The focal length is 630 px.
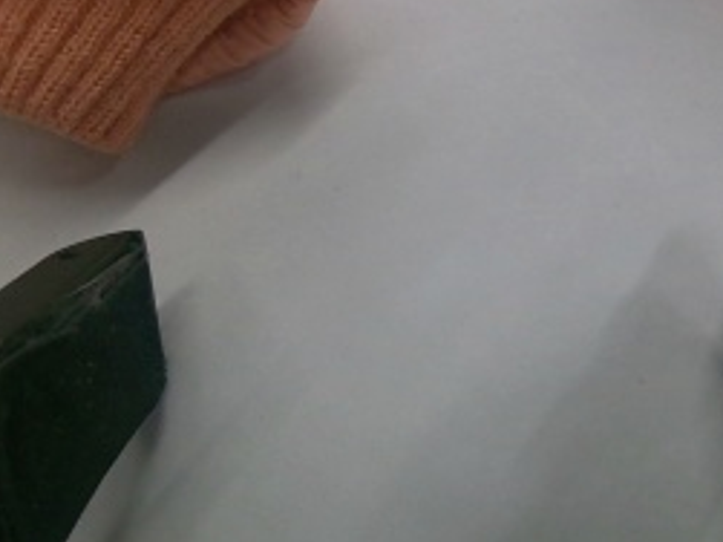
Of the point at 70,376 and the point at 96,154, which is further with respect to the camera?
the point at 96,154

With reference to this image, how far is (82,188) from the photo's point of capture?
11.4 centimetres

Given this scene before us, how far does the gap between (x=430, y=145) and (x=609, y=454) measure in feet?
0.200

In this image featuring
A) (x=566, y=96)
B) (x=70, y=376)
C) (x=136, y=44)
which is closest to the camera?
(x=70, y=376)

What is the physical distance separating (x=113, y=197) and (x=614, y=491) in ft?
0.312

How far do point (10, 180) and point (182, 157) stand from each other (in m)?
0.030

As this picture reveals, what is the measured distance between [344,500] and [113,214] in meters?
0.062

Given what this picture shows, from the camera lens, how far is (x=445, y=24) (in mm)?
127

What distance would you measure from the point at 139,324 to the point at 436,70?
0.244ft

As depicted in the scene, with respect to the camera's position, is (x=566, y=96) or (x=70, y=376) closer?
(x=70, y=376)

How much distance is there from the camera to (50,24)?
0.311 feet

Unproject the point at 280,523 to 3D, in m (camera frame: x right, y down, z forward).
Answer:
(-0.011, 0.036, 0.089)

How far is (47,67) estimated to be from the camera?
0.315 ft

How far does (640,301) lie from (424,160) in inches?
1.77

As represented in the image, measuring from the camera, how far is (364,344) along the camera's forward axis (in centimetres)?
10.0

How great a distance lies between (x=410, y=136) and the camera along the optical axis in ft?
0.380

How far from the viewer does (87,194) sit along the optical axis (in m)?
0.113

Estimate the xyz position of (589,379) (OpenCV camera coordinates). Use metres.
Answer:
(0.036, 0.017, 0.096)

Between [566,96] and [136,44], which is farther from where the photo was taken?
[566,96]

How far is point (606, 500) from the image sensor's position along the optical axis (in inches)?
3.49

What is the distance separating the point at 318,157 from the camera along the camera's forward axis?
11.5 centimetres

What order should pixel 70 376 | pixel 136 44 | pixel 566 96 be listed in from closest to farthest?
pixel 70 376, pixel 136 44, pixel 566 96

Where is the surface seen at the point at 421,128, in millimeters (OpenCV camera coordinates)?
(12, -27, 117)
